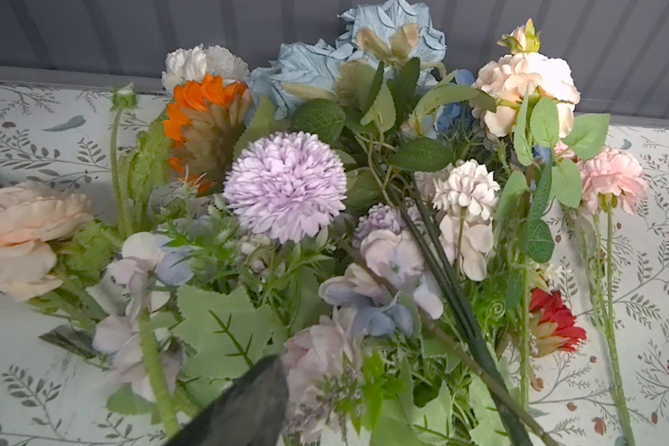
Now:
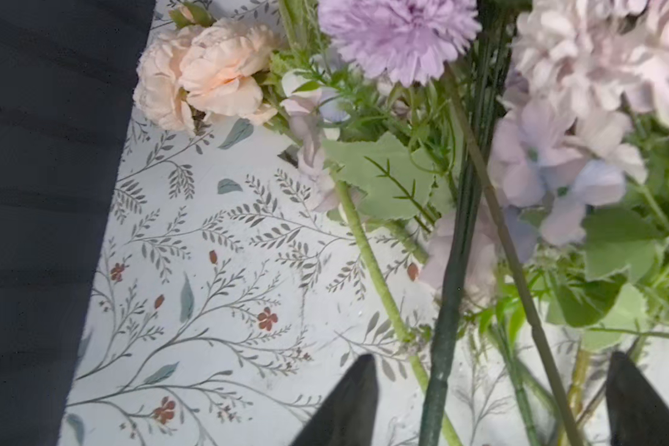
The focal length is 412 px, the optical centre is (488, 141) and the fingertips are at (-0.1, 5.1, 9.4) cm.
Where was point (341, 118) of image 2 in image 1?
[179, 281]
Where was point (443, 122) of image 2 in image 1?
[293, 280]
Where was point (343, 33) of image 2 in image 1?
[253, 196]
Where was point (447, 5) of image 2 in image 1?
[331, 188]
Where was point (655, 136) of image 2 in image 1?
[458, 276]
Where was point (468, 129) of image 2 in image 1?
[313, 289]
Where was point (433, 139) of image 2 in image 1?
[283, 294]
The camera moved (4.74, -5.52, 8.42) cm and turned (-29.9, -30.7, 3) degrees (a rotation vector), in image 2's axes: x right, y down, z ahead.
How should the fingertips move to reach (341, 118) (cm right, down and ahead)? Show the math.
In image 1: (179, 281)
Lens distortion: small
Corrected for the turn = (179, 281) rotated by (29.9, 30.7, -3) degrees = (452, 57)
Disparity in x = 452 − 341 = 111 px
Pixels from centre = 452 − 488 = -36 px
Depth = (focal length × move right − pixels from centre × move ahead) ÷ disparity = (412 × 4.74 − (-36) × 8.42) ÷ 111 = (1952.88 − (-303.12)) ÷ 111 = 2256 ÷ 111 = 20.3 cm
Right of the camera = (x − centre x) × depth ÷ focal length = (341 − 488) × 20.3 ÷ 412 = -7.2 cm
Down from the camera = (y − centre y) × depth ÷ focal length = (118 − 141) × 20.3 ÷ 412 = -1.1 cm
From the fingertips = (right, down, depth) − fingertips = (-7.2, -1.1, 20.3) − (-0.1, 5.1, 9.4) = (-7.1, -6.2, 10.9) cm
Between the fingers? no
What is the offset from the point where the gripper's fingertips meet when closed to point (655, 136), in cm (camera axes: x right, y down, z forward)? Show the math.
In image 1: (458, 276)
Lens distortion: small, but non-square pixels can throw off triangulation
Depth by eye ≈ 15.9 cm
Right of the camera = (x − centre x) × depth ÷ focal length = (655 − 488) × 15.9 ÷ 412 = 6.4 cm
Down from the camera = (y − centre y) × depth ÷ focal length = (136 − 141) × 15.9 ÷ 412 = -0.2 cm
From the fingertips = (right, down, depth) − fingertips = (6.4, -0.2, 15.9) − (-0.1, 5.1, 9.4) = (6.5, -5.3, 6.5) cm
Between the fingers? no
